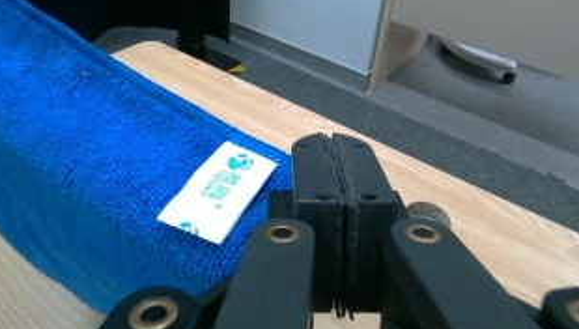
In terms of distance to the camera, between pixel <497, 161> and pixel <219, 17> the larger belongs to pixel <219, 17>.
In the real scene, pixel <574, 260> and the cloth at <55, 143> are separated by 0.47 m, point to point.
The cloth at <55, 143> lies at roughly 0.15 m from the camera.
